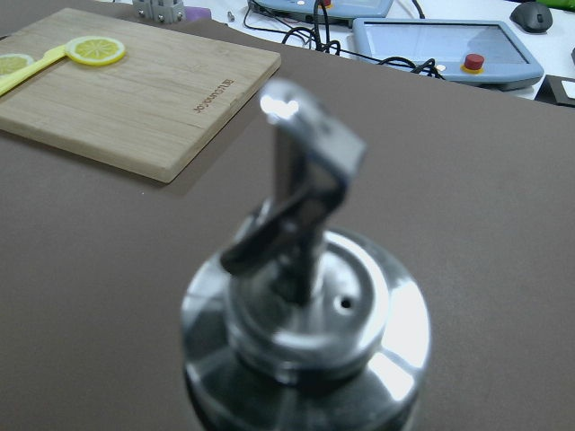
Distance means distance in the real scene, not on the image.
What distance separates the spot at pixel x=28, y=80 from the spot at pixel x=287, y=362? roughly 48.6 centimeters
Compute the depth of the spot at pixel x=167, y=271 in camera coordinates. roughly 29.1 centimeters
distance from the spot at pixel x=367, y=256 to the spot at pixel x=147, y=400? roughly 19.1 centimeters
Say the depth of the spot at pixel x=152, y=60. roughly 47.5 centimeters
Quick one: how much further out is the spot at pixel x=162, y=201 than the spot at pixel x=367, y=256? roughly 24.7 centimeters
